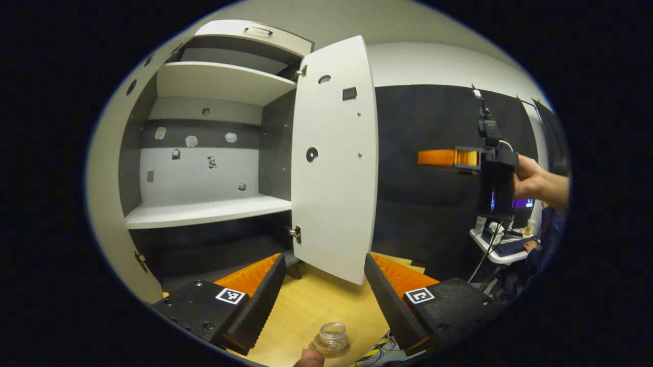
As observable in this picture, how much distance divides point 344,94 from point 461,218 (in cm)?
112.0

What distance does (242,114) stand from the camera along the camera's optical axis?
0.543 metres

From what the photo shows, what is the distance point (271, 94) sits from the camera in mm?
489

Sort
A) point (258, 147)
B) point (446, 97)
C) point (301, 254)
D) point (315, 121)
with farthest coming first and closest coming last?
point (446, 97), point (258, 147), point (301, 254), point (315, 121)

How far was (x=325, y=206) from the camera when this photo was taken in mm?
356

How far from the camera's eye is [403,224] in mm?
959

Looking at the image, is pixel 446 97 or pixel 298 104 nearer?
pixel 298 104

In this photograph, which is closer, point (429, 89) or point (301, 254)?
point (301, 254)

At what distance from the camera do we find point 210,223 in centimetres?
46.0

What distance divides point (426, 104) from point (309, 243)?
4.147 feet

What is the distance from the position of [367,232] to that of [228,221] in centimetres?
49.4

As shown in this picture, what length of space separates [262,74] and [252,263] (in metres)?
0.626

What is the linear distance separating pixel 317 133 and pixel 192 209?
387 mm

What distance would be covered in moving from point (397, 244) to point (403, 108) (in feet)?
3.716

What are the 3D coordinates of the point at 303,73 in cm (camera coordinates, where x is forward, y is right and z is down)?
(39.7, -6.9, -40.6)

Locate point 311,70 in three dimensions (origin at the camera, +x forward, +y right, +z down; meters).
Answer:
(0.373, -0.043, -0.396)

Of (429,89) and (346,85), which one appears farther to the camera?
(429,89)

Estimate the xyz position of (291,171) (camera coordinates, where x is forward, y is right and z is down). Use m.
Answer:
(0.453, -0.097, -0.048)

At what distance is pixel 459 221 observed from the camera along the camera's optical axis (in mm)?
810

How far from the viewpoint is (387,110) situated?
111.2cm

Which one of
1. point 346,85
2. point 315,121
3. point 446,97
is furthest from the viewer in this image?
point 446,97

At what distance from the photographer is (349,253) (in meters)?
0.322

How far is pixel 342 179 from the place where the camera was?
323 millimetres
